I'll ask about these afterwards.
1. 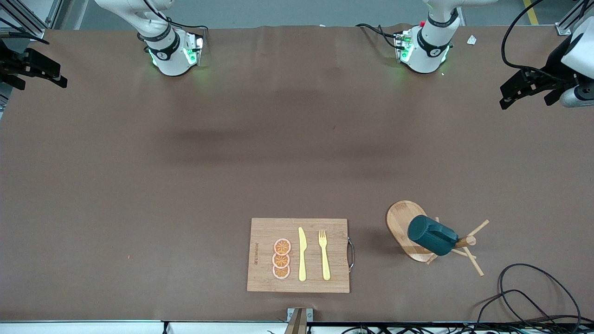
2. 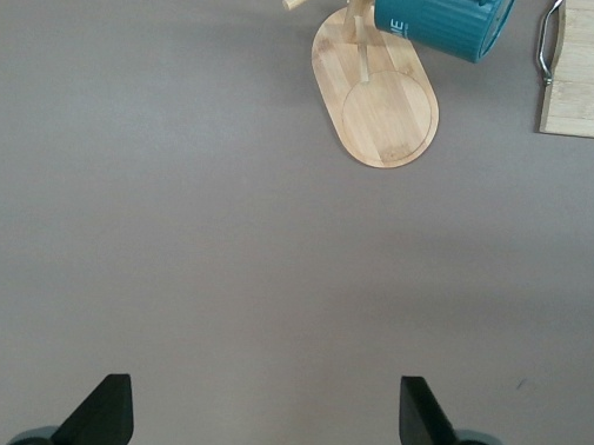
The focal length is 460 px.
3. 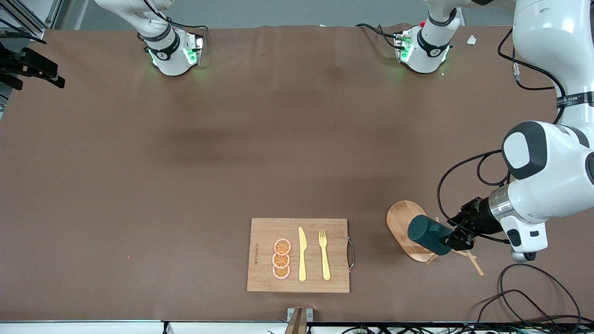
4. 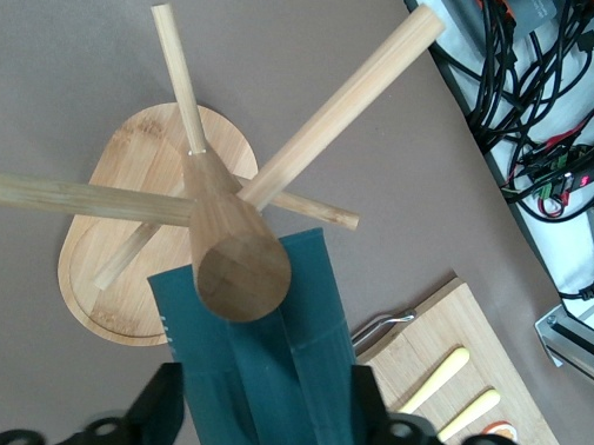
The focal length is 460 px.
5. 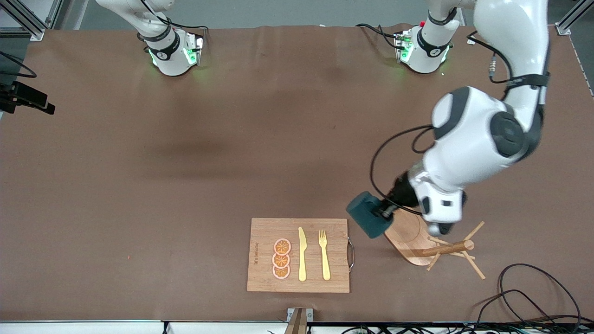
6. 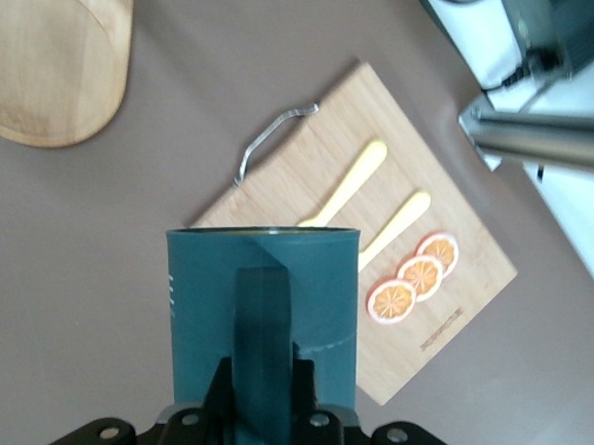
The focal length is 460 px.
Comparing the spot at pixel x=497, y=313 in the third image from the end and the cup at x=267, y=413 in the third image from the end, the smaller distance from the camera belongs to the cup at x=267, y=413 in the third image from the end.
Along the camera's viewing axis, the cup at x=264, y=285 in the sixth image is 13.2 centimetres out.
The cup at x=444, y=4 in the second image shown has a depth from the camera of 36.1 centimetres.
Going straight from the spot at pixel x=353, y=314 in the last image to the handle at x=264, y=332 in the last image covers 5.0 centimetres.
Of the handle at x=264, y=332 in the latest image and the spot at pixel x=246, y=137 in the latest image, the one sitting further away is the spot at pixel x=246, y=137 in the latest image.
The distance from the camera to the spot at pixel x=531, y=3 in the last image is 46.3 centimetres.
